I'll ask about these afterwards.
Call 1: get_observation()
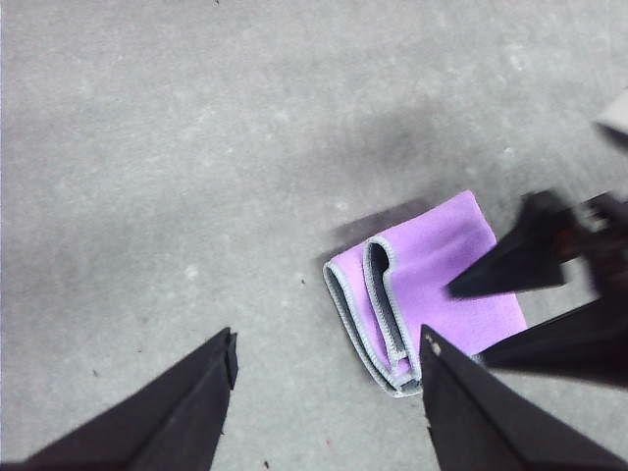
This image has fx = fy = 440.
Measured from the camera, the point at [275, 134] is 0.363 meters away.
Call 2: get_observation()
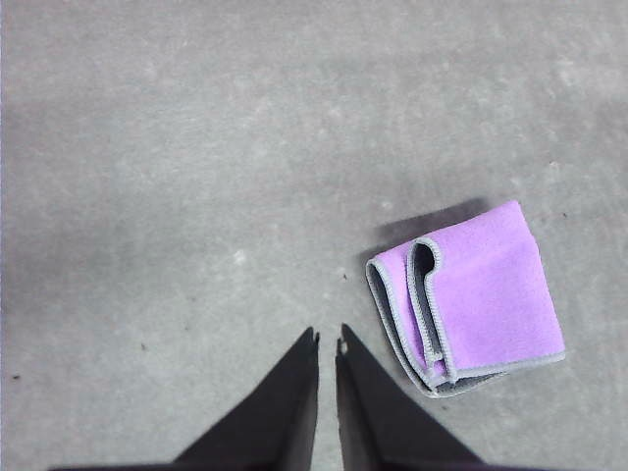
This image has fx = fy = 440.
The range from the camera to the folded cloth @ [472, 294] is 0.357 meters.
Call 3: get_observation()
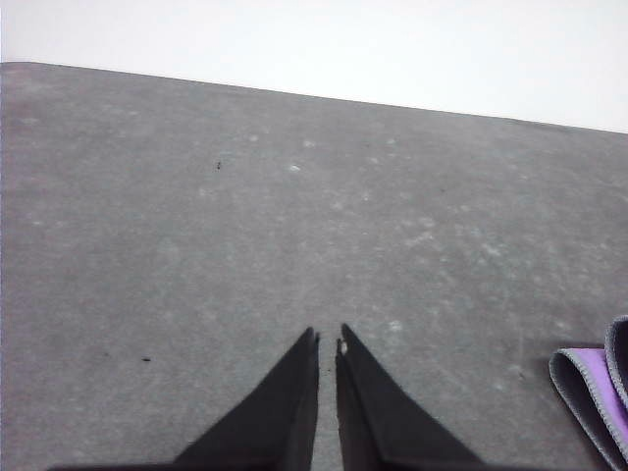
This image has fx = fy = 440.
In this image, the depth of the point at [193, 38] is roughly 0.659 meters.
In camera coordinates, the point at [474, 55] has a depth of 0.693 meters.
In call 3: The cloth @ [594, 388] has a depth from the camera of 0.248 meters.
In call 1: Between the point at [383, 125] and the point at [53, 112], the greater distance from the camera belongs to the point at [383, 125].
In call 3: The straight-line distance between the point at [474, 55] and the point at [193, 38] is 0.425 meters.
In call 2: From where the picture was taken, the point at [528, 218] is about 0.399 meters away.
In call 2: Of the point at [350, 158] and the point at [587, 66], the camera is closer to the point at [350, 158].
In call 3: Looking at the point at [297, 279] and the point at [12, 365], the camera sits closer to the point at [12, 365].
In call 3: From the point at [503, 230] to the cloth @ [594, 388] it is 0.206 meters.
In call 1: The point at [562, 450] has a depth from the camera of 0.073 meters.
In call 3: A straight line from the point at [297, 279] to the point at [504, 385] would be 0.151 meters long.
